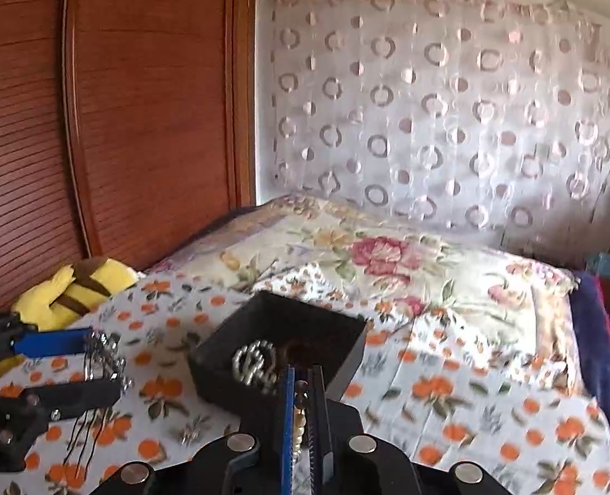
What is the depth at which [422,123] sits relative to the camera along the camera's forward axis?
1.86m

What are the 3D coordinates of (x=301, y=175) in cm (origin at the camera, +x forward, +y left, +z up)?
(236.1, 2.4, 50.8)

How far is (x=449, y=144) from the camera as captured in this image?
1.84 metres

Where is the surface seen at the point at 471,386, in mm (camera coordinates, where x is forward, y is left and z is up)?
(307, -179, -142)

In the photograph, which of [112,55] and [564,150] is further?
[564,150]

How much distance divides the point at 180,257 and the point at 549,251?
2024mm

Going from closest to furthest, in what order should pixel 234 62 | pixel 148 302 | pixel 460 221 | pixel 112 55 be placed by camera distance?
pixel 148 302
pixel 112 55
pixel 234 62
pixel 460 221

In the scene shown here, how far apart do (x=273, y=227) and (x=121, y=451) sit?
1098mm

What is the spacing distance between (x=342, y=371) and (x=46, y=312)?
0.56 metres

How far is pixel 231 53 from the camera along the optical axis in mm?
1214

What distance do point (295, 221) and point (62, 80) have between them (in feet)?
3.30

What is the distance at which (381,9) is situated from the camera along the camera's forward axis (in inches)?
65.88

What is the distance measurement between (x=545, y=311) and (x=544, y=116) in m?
1.27

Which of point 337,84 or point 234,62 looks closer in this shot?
point 234,62

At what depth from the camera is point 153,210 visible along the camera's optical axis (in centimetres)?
108.2

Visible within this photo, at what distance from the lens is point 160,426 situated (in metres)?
0.26

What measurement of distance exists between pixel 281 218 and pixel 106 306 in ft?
3.25

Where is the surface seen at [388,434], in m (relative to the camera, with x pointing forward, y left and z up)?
(0.262, -0.075, -0.164)

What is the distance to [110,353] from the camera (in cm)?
15.9

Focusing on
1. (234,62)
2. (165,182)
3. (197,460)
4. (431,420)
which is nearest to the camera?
(197,460)

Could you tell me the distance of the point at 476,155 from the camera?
5.839 feet

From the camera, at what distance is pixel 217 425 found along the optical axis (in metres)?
0.27

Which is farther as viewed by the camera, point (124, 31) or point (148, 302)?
point (124, 31)
